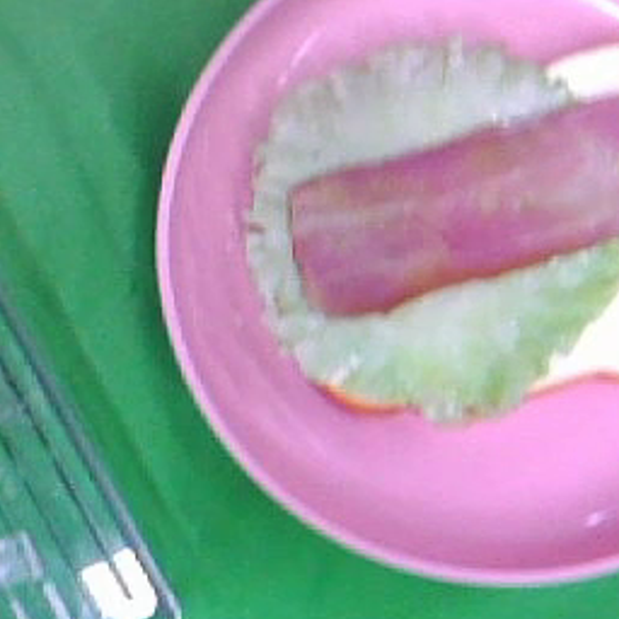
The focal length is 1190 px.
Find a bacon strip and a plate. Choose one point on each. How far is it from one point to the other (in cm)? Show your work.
Bacon strip: pixel (499, 199), depth ≈ 35.6 cm
Plate: pixel (596, 477), depth ≈ 38.3 cm
Difference across the image ≈ 9.0 cm
Depth difference = 38.3 − 35.6 = 2.7 cm
Total distance = √(difference across the image² + depth difference²) = √(9.0² + 2.7²) = 9.4 cm
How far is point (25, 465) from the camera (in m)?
0.378
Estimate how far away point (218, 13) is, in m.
0.382
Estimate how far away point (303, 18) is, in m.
0.360
